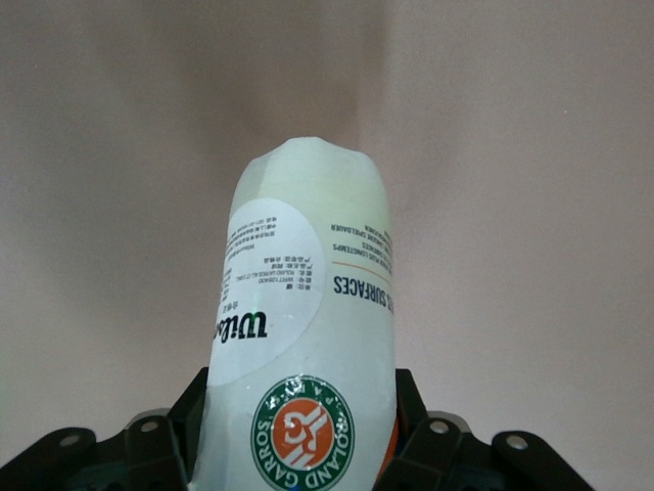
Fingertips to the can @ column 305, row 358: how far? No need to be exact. 2 inches
